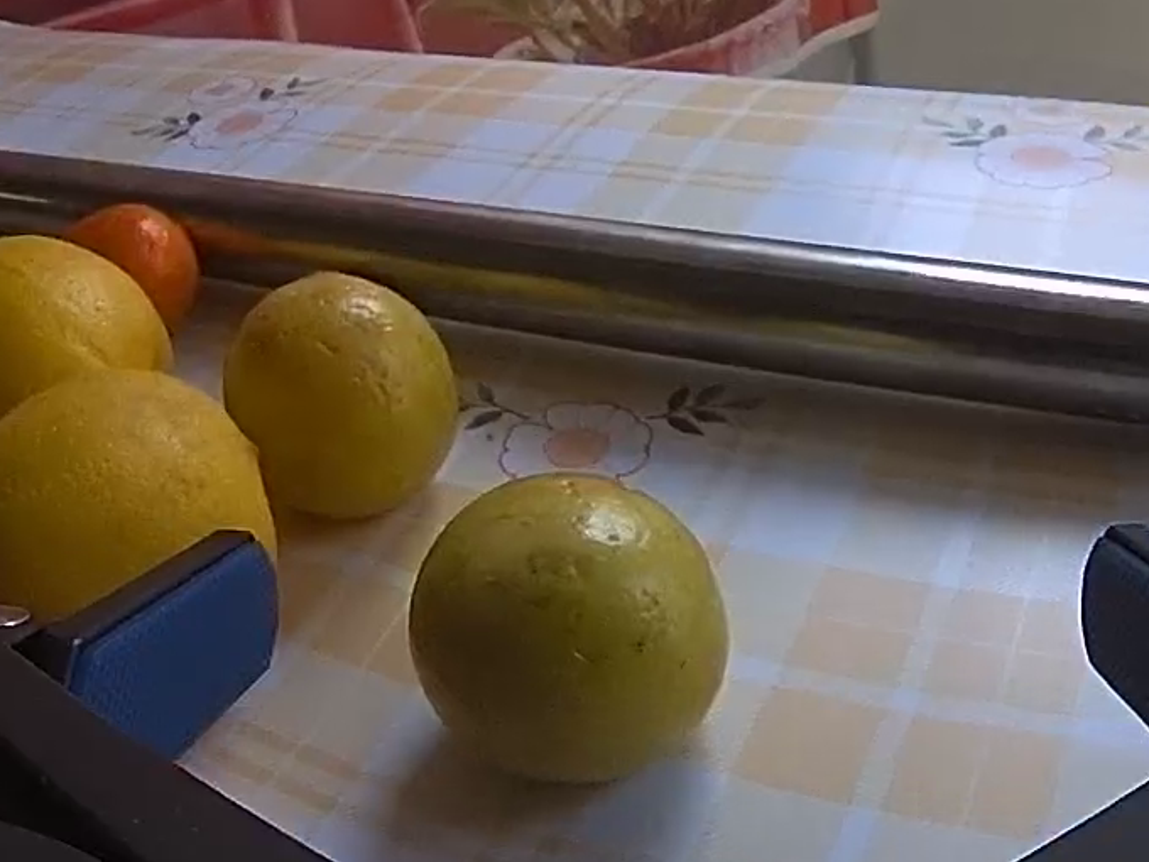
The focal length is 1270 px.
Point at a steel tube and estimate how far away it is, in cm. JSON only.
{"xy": [1144, 354], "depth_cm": 22.7}
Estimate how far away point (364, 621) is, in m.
0.22
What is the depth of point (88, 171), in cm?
33.2
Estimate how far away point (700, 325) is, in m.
0.26
